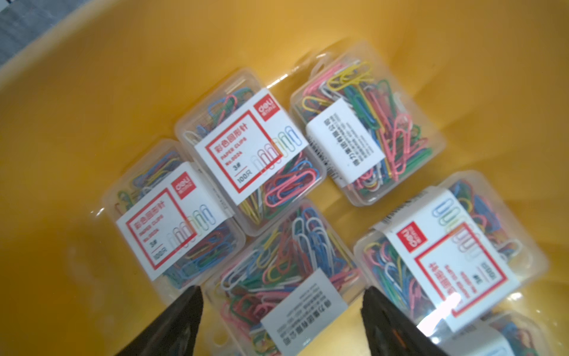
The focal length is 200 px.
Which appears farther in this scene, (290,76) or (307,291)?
(290,76)

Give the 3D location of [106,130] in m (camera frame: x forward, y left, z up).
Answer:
(0.091, 0.080, 0.021)

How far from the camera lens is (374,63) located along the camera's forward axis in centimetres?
10.3

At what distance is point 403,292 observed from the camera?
9.0 centimetres

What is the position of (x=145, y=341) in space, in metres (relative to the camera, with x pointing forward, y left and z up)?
(0.062, 0.043, -0.047)

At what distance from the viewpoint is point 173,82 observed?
9.1 cm

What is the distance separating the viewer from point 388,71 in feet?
0.336

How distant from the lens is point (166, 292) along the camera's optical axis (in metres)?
0.102

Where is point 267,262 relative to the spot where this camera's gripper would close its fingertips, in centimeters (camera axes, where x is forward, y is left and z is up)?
(0.2, 0.8, 1.3)

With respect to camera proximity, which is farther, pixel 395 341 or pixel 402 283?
pixel 402 283

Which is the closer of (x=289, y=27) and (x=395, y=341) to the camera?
(x=395, y=341)

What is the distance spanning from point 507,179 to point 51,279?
0.755ft

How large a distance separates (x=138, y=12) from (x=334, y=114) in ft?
0.280

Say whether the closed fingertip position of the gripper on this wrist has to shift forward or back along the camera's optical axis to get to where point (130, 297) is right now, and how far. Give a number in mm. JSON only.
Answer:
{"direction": "forward", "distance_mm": 24}

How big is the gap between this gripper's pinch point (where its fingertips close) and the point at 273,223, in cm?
3.1

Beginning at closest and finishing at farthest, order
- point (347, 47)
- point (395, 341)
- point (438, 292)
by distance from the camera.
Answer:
1. point (395, 341)
2. point (438, 292)
3. point (347, 47)

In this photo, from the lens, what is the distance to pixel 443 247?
0.089 metres

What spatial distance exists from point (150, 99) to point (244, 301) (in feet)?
0.326

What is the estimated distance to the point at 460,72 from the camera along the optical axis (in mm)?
89

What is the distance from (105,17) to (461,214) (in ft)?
0.512

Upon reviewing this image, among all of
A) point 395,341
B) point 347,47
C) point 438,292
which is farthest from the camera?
point 347,47

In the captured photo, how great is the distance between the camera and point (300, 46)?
11.0 centimetres

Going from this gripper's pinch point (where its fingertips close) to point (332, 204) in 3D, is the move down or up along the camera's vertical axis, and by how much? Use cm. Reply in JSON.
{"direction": "up", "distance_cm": 3.7}

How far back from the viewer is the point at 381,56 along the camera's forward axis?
0.356 ft

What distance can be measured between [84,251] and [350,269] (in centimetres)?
15.0

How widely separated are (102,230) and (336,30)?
17.4 centimetres

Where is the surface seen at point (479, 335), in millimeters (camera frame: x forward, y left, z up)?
(88, -87, -64)
